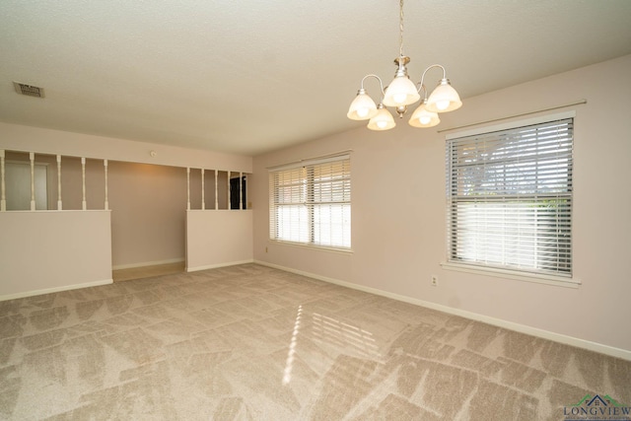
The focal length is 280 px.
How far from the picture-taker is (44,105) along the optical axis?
3.31 m

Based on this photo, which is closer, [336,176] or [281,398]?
[281,398]

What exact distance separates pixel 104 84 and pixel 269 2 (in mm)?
2123

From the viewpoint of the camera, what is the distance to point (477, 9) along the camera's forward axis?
5.86 ft

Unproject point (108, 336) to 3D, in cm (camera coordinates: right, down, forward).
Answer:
(-206, 126, 277)

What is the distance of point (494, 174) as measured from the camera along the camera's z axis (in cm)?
301

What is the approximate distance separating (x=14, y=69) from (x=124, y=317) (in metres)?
2.67

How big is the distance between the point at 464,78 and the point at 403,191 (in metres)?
1.50

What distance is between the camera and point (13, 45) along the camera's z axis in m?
2.12

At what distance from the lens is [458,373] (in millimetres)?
2145

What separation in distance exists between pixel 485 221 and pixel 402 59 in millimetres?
2387

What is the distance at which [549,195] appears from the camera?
2.68m

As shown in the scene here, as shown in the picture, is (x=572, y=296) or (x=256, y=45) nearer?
(x=256, y=45)

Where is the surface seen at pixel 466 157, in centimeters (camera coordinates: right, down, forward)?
(175, -62, 323)

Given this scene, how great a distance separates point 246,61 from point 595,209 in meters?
3.32

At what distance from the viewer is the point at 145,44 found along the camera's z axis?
2127mm

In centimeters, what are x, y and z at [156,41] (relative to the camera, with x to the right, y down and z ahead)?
(-119, -127, 209)

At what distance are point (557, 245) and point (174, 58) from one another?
3880 mm

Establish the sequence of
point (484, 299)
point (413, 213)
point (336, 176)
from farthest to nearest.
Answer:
1. point (336, 176)
2. point (413, 213)
3. point (484, 299)

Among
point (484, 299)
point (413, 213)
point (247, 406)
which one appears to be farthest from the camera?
point (413, 213)

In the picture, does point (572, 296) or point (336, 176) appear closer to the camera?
point (572, 296)

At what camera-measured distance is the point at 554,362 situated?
2.28 metres

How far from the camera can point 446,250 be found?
11.1ft
